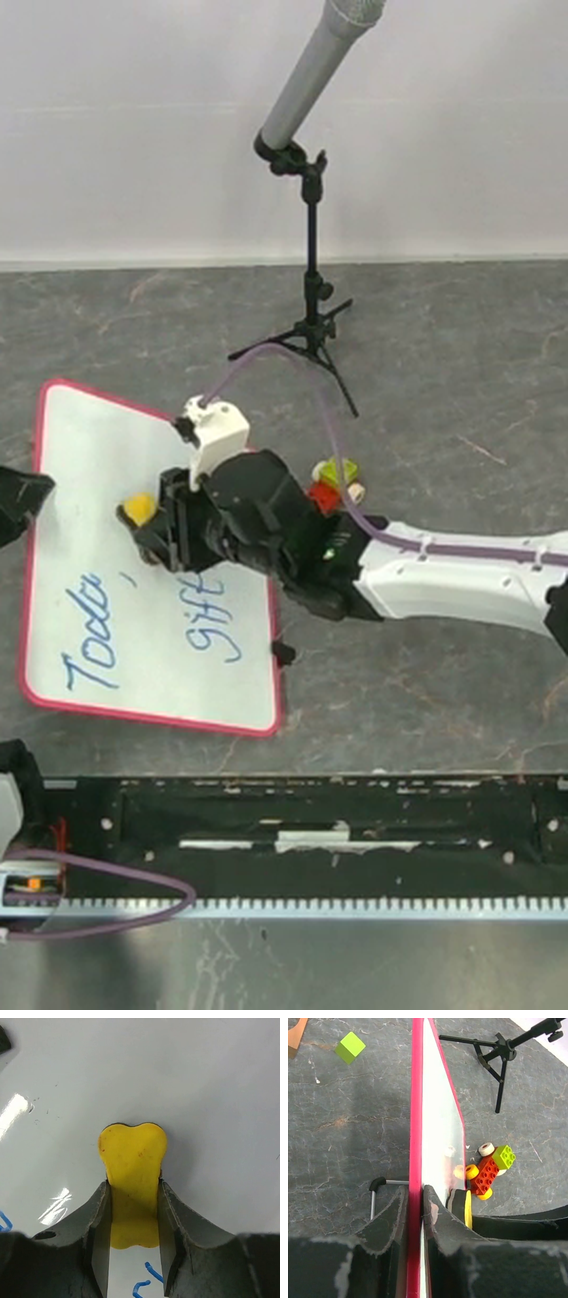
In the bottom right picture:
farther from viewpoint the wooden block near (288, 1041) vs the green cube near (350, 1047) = the green cube
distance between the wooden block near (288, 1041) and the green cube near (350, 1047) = 0.07 meters
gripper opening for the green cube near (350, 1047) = 0.03 meters
